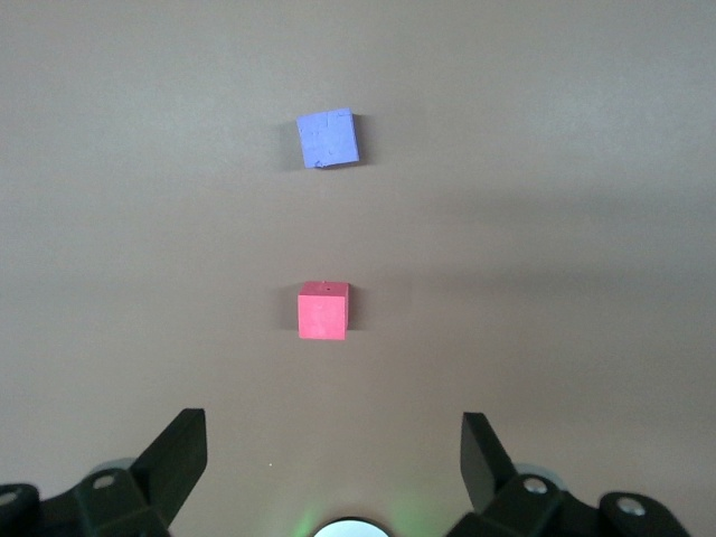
Need the farther of the pinkish-red cube at pixel x=322, y=311 and the surface at x=260, y=387 from the camera. Tell me briefly.
=> Looks like the surface at x=260, y=387.
Find the depth of the surface at x=529, y=223. Use centimeters. Tell me briefly.
=> Estimated at 57.1 cm.
What is the depth value of the surface at x=638, y=235 (centimeters)? Answer in a sentence.
=> It's 57.0 cm away.
How far into the scene is the surface at x=621, y=316, counting from the camera (centimeters)? Tell me briefly.
=> 59.9 cm.
